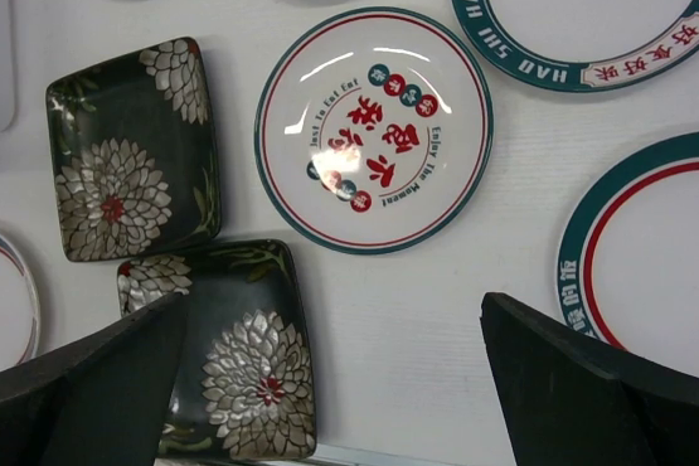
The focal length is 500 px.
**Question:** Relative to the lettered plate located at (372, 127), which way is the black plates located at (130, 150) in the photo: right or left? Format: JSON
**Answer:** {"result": "left"}

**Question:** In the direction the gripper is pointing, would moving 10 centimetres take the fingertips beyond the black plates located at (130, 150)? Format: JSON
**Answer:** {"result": false}

